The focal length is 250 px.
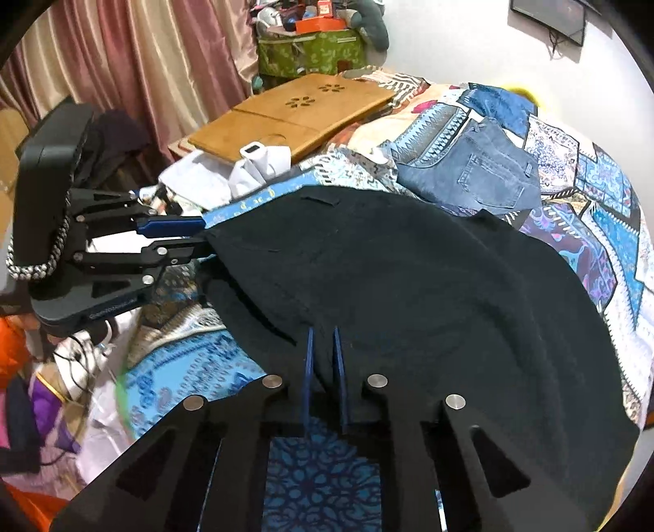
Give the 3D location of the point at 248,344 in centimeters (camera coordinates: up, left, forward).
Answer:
(-4.6, 4.5, 15.0)

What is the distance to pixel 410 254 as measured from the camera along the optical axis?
182 mm

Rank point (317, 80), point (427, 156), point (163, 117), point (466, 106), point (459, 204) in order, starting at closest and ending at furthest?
point (459, 204) < point (427, 156) < point (466, 106) < point (317, 80) < point (163, 117)

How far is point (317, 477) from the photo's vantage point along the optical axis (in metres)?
0.09

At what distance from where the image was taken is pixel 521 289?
0.14 m

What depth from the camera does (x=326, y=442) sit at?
0.317 ft

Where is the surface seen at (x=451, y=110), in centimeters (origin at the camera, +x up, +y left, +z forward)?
(36.9, -30.2, 43.3)

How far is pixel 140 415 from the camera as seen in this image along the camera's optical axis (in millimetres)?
111

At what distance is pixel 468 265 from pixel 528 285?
0.06 metres

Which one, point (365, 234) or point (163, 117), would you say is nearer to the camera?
point (365, 234)

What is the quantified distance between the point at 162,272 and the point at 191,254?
0.093 ft

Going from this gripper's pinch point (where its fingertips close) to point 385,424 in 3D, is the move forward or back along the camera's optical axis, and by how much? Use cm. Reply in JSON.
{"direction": "back", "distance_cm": 7.1}

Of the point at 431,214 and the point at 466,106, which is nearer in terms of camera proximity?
the point at 431,214

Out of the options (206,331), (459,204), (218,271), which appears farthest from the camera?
(459,204)

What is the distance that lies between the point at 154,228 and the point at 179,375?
108 mm

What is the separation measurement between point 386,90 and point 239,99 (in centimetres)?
106.3

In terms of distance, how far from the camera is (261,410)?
62mm

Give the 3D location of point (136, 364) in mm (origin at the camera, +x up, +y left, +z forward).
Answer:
(-68, 136, 141)

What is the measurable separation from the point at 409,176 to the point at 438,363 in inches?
12.00

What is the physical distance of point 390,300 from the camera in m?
0.15

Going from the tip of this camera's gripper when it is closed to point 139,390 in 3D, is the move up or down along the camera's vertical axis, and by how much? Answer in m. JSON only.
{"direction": "down", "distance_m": 0.044}

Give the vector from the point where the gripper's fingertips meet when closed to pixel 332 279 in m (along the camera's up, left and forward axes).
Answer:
(0.031, -0.008, 0.048)

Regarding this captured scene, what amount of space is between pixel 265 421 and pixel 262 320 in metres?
0.10

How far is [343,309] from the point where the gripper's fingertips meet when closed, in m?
0.03

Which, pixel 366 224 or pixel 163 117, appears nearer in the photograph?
pixel 366 224

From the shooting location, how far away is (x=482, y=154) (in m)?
0.37

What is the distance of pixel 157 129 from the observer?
0.97m
